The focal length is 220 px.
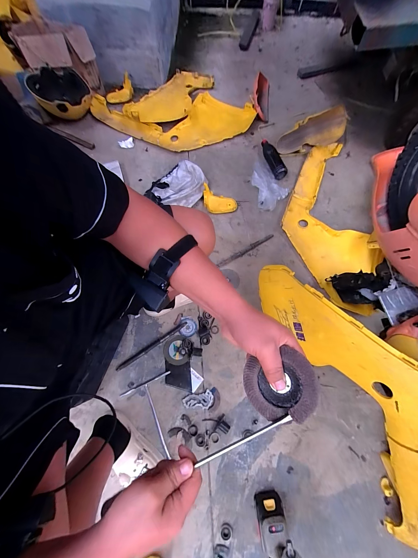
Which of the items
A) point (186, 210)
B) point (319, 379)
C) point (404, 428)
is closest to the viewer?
point (186, 210)

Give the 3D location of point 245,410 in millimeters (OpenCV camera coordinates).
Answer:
(125, 453, 759)

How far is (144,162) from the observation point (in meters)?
1.059

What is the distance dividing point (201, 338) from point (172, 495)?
0.558 m

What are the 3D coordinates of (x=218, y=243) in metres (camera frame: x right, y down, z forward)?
(0.041, -0.155, 0.963)

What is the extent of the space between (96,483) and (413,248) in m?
0.838

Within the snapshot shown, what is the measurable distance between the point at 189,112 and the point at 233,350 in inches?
44.22

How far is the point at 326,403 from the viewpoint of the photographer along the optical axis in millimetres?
779

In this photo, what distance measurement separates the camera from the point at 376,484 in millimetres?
711

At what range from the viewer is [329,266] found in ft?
3.065

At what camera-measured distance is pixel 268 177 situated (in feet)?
3.506

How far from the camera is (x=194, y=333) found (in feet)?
2.748

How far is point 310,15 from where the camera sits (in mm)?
1553

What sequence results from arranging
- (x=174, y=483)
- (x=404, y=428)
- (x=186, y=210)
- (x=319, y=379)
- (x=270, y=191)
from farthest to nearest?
1. (x=270, y=191)
2. (x=319, y=379)
3. (x=404, y=428)
4. (x=186, y=210)
5. (x=174, y=483)

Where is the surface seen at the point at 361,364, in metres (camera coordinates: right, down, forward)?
(0.378, 0.212, 0.548)

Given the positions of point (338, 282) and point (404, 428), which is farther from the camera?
point (338, 282)

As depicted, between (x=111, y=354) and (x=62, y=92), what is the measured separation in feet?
3.799

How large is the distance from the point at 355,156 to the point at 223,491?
1592 mm

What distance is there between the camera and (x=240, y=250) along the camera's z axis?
3.128ft

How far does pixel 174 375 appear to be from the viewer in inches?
31.17

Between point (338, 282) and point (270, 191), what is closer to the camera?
point (338, 282)

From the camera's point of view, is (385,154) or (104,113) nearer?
(385,154)

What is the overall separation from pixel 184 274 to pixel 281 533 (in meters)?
0.773
